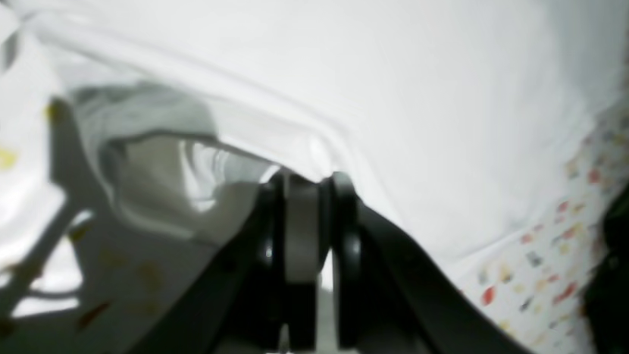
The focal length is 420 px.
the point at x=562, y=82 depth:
34.0cm.
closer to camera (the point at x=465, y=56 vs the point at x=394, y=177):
The point at x=394, y=177.
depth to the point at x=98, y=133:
15.5cm.
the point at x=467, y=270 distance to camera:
27.2cm.
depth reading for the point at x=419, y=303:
6.8cm.
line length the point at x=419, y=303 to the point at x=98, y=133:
13.5cm.
